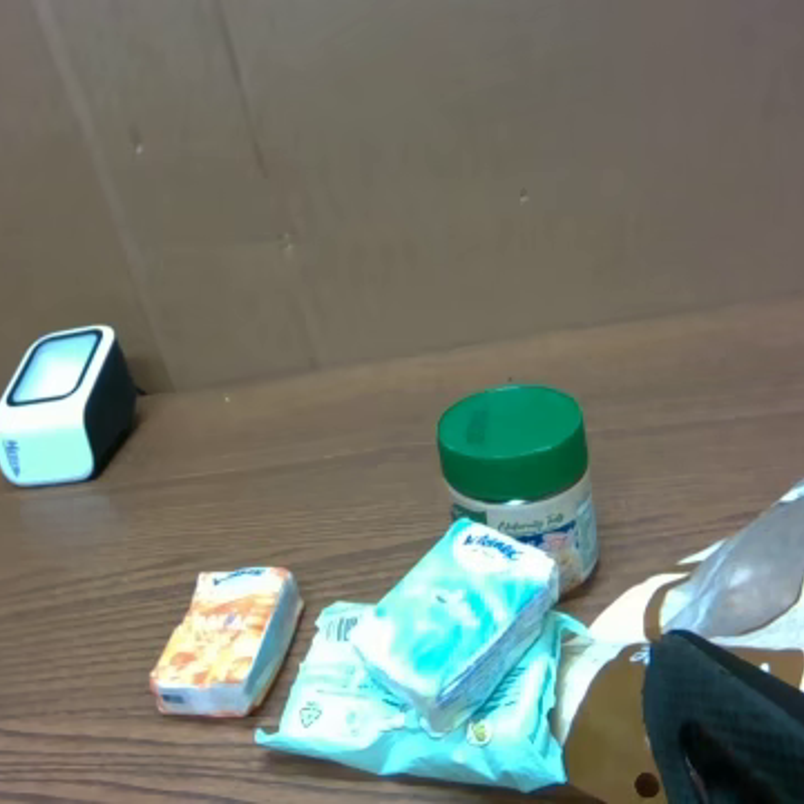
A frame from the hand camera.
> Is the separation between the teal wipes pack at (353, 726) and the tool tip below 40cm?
yep
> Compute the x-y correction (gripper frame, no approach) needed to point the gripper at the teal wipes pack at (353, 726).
2.0cm to the right, then 16.2cm down
